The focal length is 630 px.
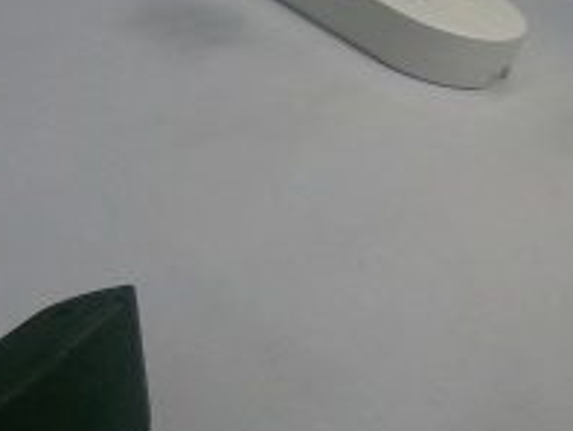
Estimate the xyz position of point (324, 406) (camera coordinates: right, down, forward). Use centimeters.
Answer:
(1.1, 5.3, 17.2)

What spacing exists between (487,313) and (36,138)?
171mm

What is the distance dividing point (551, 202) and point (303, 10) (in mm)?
182

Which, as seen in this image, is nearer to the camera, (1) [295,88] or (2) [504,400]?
(2) [504,400]

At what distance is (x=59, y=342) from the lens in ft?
0.257

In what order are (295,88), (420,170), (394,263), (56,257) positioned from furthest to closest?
(295,88)
(420,170)
(394,263)
(56,257)

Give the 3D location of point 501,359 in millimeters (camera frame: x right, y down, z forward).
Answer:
(70, 47, 194)

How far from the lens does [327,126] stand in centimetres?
28.4

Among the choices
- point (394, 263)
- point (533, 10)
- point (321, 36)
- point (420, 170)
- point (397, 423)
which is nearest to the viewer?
point (397, 423)

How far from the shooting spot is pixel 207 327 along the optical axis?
18.9 centimetres

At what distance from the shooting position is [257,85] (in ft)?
0.987

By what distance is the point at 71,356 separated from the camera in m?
0.077

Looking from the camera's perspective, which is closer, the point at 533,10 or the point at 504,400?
the point at 504,400

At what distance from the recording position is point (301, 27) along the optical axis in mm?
355

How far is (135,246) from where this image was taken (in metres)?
0.210

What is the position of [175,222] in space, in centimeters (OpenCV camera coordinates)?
(-3.6, 0.3, 22.1)

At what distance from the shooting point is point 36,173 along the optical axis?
0.752 feet

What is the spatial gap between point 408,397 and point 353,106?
16.2 cm

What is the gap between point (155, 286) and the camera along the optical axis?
19.8 cm

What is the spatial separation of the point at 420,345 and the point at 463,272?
43mm

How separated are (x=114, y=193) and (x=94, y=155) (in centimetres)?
2.2

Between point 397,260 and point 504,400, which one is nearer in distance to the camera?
point 504,400

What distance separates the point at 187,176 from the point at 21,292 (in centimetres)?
7.4
